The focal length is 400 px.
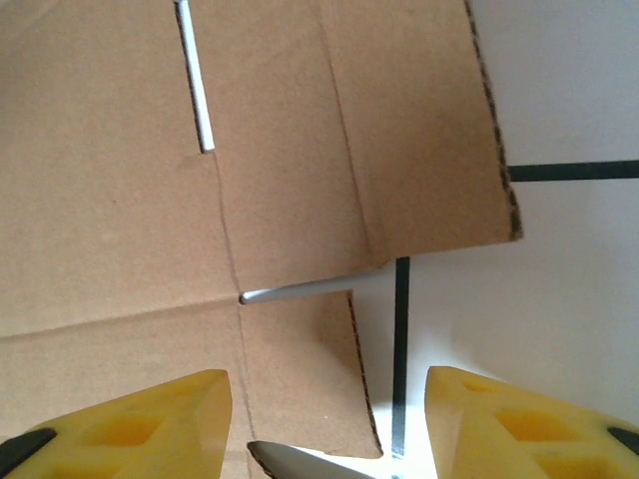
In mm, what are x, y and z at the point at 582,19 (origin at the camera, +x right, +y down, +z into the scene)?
(60, -51, 88)

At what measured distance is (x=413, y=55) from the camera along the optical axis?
10.6 cm

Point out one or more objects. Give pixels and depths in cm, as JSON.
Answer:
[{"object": "thin slit", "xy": [195, 75], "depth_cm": 14.2}]

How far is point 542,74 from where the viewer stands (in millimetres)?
92

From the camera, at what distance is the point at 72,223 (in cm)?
17.9

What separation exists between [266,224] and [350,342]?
1.84 inches

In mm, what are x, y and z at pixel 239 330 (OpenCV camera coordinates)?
(-28, 30, 137)

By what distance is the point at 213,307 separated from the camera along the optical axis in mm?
142

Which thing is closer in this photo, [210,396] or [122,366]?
[210,396]

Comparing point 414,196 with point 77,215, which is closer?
point 414,196

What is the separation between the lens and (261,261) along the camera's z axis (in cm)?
13.2

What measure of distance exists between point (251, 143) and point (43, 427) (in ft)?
0.313

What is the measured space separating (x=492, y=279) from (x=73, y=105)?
0.186 m

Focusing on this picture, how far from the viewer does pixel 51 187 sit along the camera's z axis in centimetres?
18.6

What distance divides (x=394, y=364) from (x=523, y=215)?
5.3 centimetres

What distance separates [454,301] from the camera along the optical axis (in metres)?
0.104

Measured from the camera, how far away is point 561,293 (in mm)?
92

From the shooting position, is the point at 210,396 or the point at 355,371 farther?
the point at 355,371
